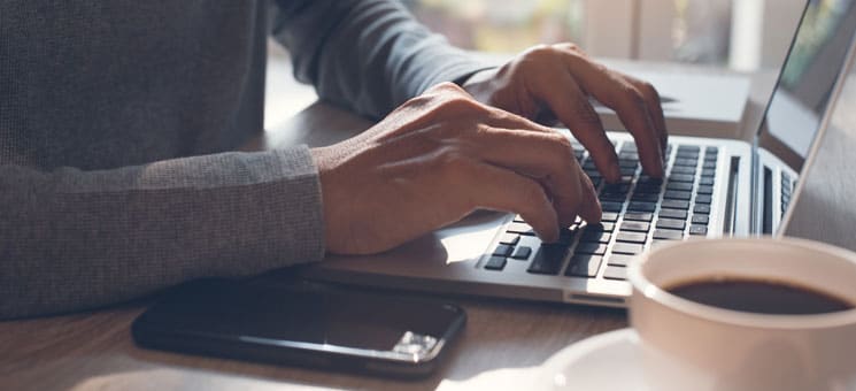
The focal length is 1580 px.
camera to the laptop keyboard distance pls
0.836m
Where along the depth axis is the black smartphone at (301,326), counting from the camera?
0.716m
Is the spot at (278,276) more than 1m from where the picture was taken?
nope
